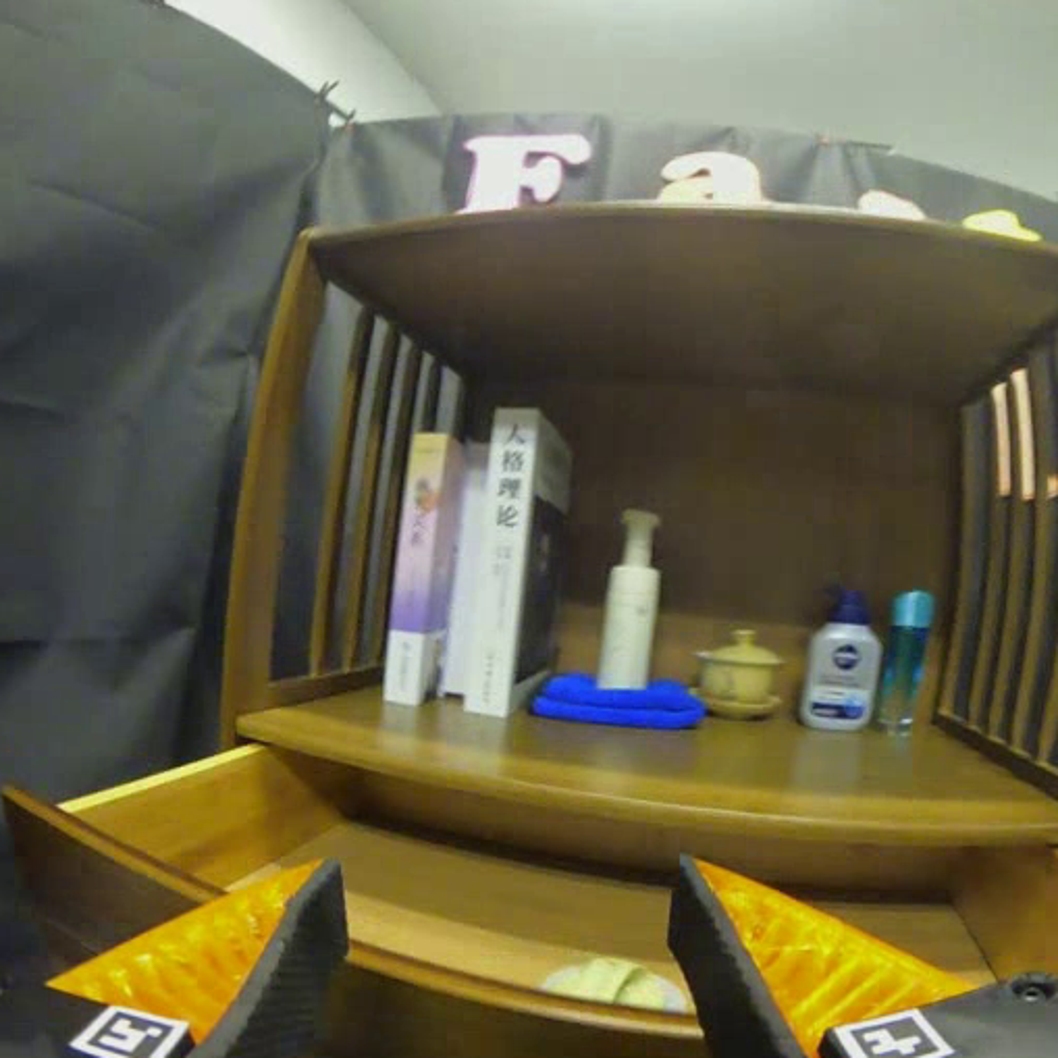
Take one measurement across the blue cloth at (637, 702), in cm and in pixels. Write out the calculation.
Actual span ≈ 12.9 cm
Edge pixels: (538, 695), (701, 708)
Apparent span = √((701 - 538)² + (708 - 695)²) = 164 px
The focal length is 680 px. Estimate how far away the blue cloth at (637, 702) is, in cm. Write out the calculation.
Depth = focal length · actual span / apparent span = 680 · 12.9 / 164 = 53.5 cm
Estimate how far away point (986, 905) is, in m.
0.32
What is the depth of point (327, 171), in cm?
114.4
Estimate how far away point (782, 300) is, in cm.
43.7
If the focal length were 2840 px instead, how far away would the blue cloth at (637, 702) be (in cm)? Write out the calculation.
Depth = focal length · actual span / apparent span = 2840 · 12.9 / 164 = 223.4 cm
